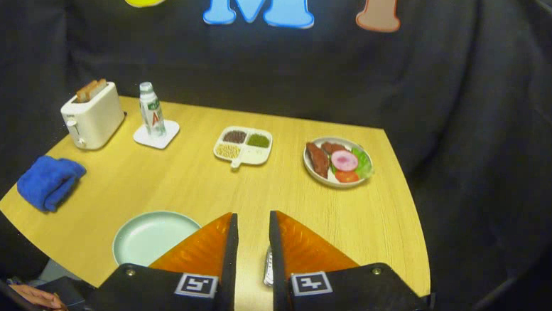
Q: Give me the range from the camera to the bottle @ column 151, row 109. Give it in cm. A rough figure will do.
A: 60
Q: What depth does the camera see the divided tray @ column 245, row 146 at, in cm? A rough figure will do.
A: 68
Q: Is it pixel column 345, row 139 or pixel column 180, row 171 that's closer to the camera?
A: pixel column 180, row 171
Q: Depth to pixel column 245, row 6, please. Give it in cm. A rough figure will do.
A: 58
